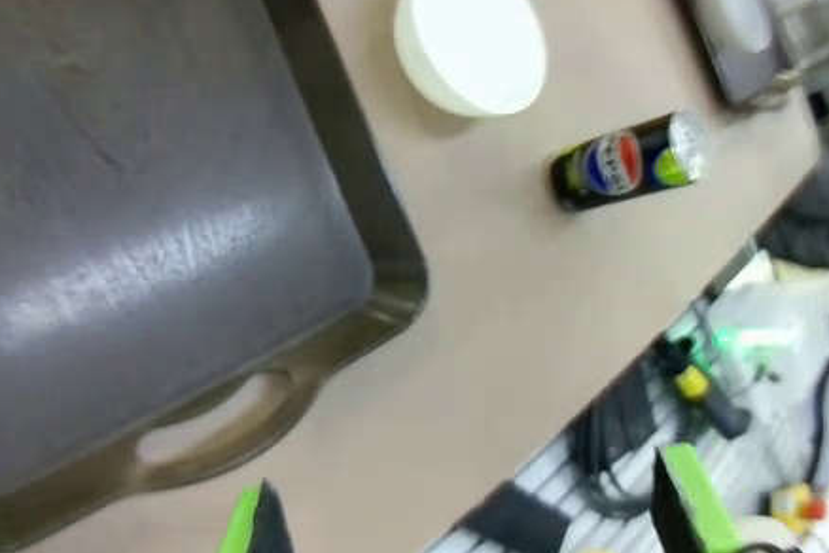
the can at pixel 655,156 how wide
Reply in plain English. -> 43 mm wide.
